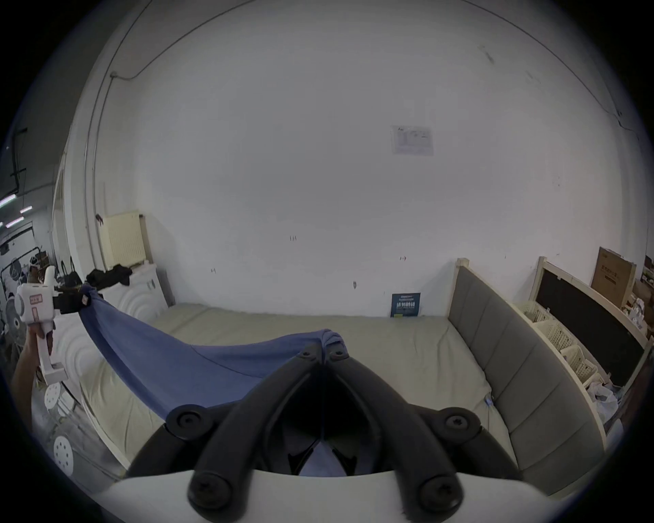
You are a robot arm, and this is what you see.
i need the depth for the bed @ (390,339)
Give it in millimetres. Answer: 877
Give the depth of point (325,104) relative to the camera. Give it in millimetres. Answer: 808
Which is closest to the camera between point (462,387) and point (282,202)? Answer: point (462,387)
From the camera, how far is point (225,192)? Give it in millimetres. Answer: 1044
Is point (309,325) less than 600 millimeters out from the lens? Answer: no
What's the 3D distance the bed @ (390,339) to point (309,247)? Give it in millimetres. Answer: 651
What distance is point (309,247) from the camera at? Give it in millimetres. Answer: 1075
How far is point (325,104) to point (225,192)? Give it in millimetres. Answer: 776
